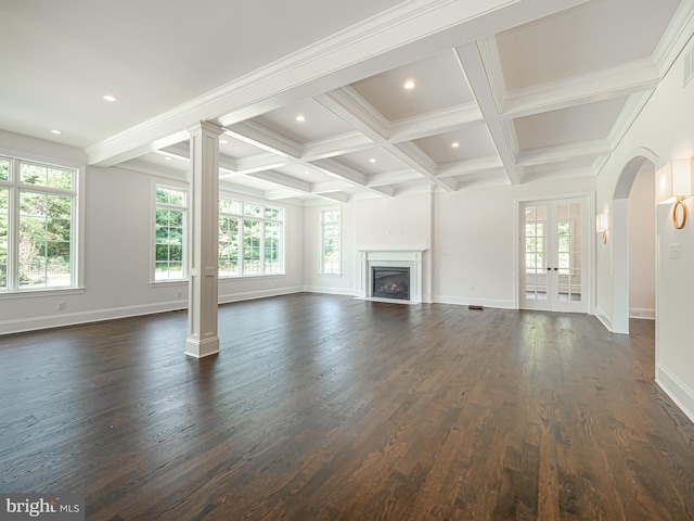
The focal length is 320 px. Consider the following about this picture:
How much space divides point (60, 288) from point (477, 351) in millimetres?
6600

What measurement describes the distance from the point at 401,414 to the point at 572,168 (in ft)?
21.3

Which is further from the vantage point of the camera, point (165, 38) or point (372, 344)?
point (372, 344)

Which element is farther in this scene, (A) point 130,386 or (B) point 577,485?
(A) point 130,386

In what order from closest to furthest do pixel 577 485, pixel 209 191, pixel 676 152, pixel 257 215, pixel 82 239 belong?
1. pixel 577 485
2. pixel 676 152
3. pixel 209 191
4. pixel 82 239
5. pixel 257 215

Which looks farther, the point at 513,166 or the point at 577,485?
the point at 513,166

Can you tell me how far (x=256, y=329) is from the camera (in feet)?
17.1

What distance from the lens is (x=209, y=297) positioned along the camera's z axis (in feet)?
12.7

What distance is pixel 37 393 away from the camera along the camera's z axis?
2783 millimetres

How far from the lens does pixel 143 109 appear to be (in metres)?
4.05

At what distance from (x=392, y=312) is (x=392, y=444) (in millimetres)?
4855

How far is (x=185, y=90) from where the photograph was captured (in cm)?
361

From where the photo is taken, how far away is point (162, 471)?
1.77 m

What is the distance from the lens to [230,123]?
3865 mm

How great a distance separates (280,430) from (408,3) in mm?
3172

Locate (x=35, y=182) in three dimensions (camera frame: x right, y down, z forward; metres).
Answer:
(-5.03, -1.25, 5.22)

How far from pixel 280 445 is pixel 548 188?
7.23m

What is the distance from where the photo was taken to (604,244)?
553 centimetres

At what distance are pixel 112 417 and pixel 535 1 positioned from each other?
4.03 m

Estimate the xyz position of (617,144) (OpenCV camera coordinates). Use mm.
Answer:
(3936, -1680, 4707)

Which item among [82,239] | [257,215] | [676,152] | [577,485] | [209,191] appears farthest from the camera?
[257,215]

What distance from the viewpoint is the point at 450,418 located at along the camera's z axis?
237 centimetres

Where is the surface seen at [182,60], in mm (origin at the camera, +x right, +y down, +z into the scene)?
(-1554, -1892, 3061)
